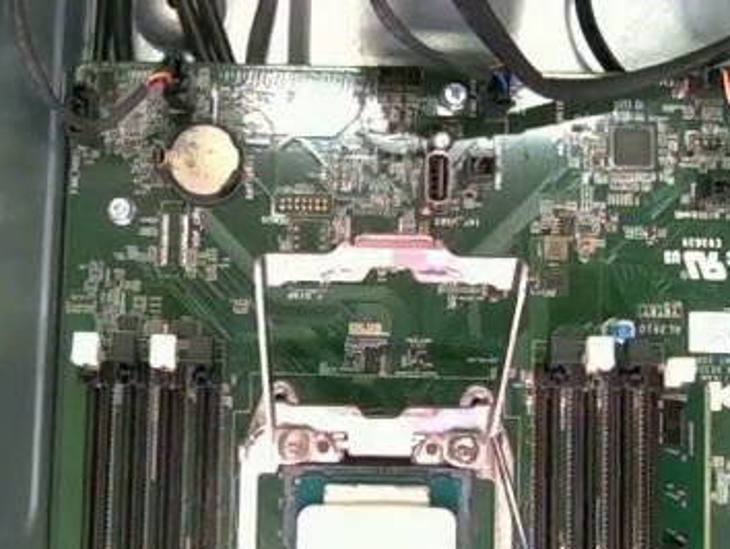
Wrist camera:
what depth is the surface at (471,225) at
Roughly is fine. 24 cm.
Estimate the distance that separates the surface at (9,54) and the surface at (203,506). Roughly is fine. 13 cm.
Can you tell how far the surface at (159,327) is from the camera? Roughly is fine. 23 cm.
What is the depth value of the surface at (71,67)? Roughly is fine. 24 cm.
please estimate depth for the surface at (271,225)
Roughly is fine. 24 cm.
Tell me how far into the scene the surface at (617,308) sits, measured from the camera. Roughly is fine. 24 cm.
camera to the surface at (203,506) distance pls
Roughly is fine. 22 cm.
